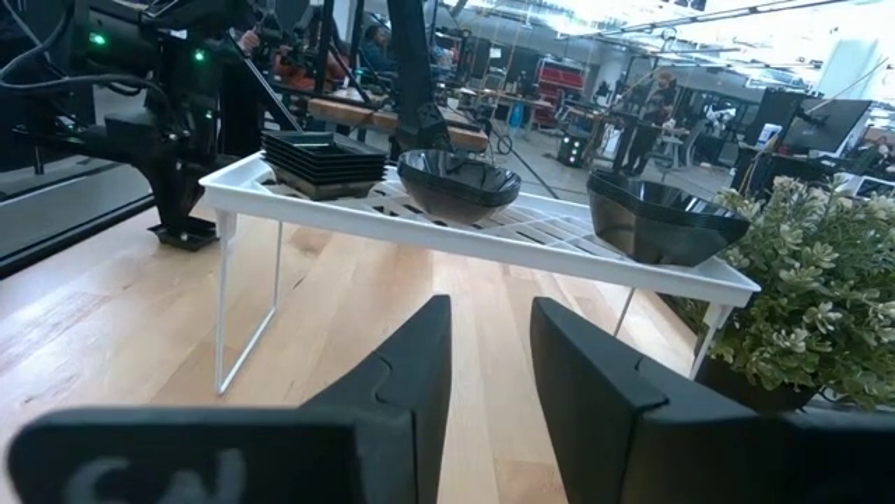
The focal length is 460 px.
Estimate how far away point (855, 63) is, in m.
3.710
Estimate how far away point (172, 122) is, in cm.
45.0
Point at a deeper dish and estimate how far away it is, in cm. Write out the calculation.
Location: (657, 217)
Opposite edges: (590, 203), (726, 246)
Span in pixels = √((726 − 590)² + (246 − 203)²) = 143 px
Real span ≈ 9.0 cm
Distance from the camera = focal length × real span / span in pixels = 460 × 9.0 / 143 = 29.0 cm
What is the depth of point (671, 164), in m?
4.122
